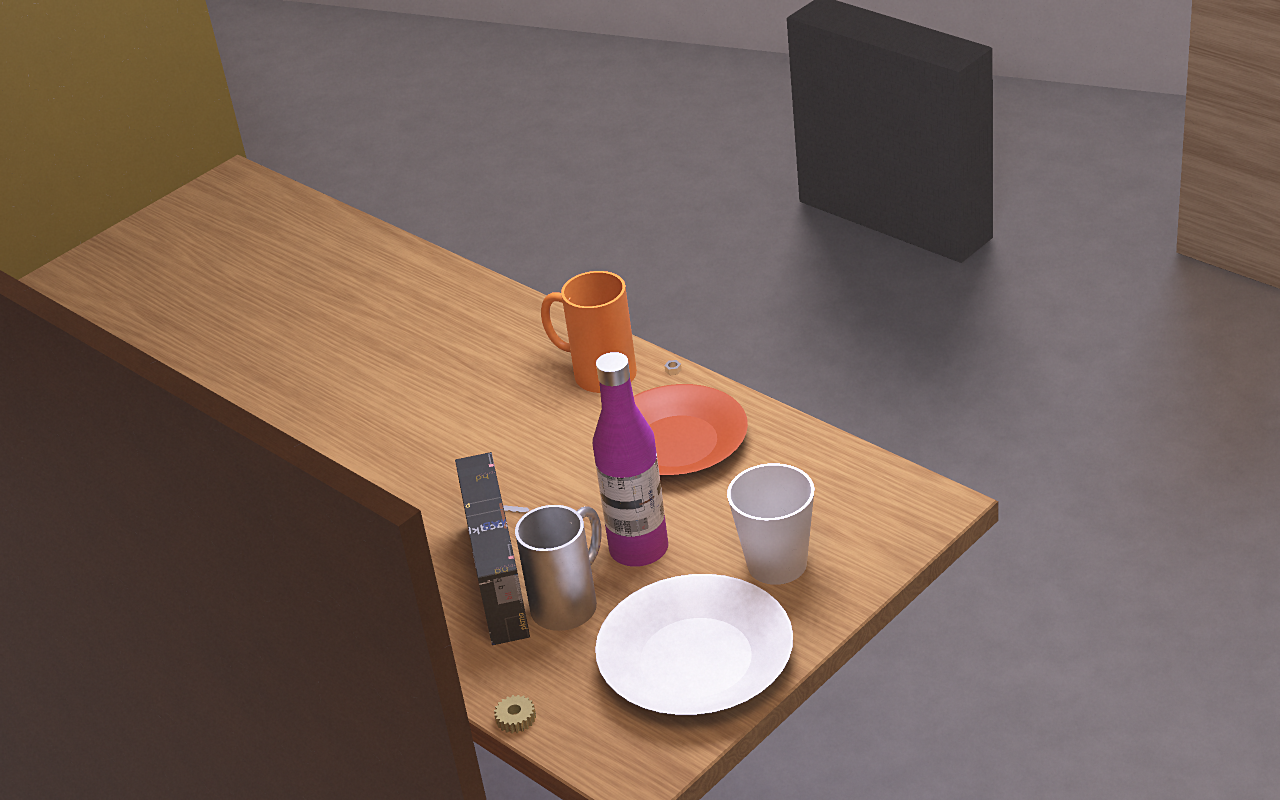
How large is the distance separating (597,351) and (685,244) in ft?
6.331

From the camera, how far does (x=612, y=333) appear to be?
2210 mm

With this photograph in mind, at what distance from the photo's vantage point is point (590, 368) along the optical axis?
2.236 m

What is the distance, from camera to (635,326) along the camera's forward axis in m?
3.921

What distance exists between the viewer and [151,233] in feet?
8.603

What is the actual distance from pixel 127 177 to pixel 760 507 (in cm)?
107.9

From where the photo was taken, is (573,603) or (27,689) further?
(27,689)

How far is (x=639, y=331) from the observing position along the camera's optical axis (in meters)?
3.907

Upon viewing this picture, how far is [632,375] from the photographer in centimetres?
226.2

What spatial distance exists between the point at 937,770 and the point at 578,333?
1091 millimetres

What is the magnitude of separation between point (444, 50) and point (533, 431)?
9.340 feet

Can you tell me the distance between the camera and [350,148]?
4.578 m

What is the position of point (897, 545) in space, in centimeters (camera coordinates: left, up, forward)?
(-25.3, -14.3, 200.8)

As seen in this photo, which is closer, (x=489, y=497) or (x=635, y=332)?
(x=489, y=497)

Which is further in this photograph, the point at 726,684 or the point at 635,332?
the point at 635,332

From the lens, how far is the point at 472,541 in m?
1.944

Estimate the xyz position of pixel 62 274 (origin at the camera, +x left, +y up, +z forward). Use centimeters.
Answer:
(72.4, 15.7, 256.7)
